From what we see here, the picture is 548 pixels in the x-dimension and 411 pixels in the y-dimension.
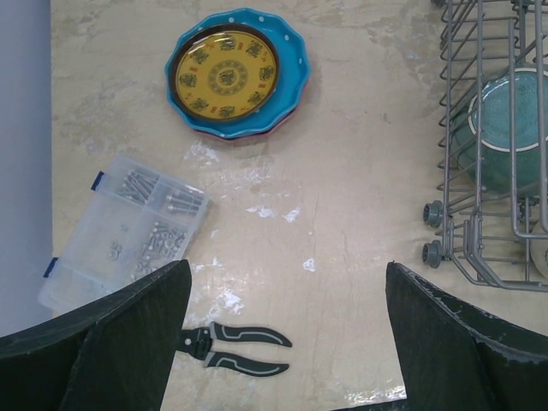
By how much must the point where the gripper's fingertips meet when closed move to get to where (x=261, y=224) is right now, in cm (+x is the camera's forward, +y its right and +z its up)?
(35.0, -2.1, -0.1)

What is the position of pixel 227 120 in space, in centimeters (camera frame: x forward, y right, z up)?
(48.2, -5.9, 11.0)

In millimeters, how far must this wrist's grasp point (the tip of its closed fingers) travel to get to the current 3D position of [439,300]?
65

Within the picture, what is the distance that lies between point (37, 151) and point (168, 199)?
219mm

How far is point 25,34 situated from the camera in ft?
1.826

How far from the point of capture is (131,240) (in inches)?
18.60

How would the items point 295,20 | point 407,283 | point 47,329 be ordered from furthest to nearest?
point 295,20, point 407,283, point 47,329

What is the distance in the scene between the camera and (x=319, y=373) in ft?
1.490

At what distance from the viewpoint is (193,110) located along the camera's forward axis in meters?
0.500

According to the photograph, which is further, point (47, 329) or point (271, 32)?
point (271, 32)

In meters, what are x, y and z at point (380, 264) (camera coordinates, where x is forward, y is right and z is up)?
(0.474, 0.140, -0.077)

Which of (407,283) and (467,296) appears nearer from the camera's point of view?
(407,283)

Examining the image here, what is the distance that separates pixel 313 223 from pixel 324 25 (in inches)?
11.91

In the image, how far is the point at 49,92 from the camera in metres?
0.577

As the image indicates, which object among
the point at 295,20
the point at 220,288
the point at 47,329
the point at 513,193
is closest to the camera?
the point at 47,329

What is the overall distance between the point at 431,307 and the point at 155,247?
42.2 cm

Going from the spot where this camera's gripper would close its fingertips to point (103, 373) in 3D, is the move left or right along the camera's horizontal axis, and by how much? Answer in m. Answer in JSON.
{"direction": "left", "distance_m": 0.044}

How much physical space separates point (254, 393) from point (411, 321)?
0.406 meters

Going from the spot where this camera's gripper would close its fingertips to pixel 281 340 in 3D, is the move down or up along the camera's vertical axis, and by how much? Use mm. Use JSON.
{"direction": "down", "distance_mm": 143}

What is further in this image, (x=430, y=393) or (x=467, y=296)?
(x=467, y=296)

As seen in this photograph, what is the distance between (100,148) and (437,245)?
0.474 meters

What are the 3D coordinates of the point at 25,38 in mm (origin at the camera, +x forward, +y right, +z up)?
(553, -352, 237)

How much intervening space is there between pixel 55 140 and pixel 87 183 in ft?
0.274

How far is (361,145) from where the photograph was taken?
1.669 ft

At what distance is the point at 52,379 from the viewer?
0.070 metres

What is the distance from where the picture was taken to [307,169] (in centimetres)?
50.8

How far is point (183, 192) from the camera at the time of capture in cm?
47.6
